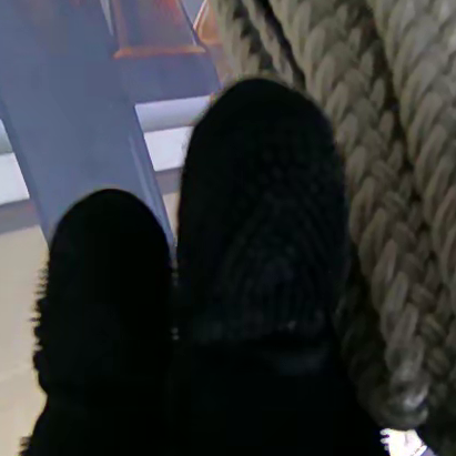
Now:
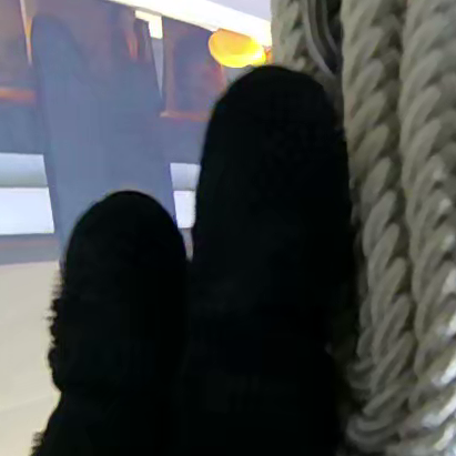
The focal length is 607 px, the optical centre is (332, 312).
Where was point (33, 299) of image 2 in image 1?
[24, 265]
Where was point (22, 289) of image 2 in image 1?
[11, 257]
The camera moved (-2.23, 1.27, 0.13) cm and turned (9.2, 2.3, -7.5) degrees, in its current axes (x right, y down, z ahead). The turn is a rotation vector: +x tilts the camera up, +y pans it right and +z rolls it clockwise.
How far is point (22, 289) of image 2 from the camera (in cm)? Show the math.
Same point in image 1: (11, 257)
Lens distortion: small
Without the rotation = (11, 257) rotated by (-9.2, -2.3, 7.5) degrees = (-15, 311)
Parallax in x = -15 - 22 = -37 px
Pixels from centre = -15 - 332 = -347 px
Depth = (focal length * move right - pixels from centre * move ahead) / parallax = (607 * (-2.23) - (-347) * 0.13) / (-37) = (-1353.61 - (-45.11)) / (-37) = -1308.5 / (-37) = 35.4 cm
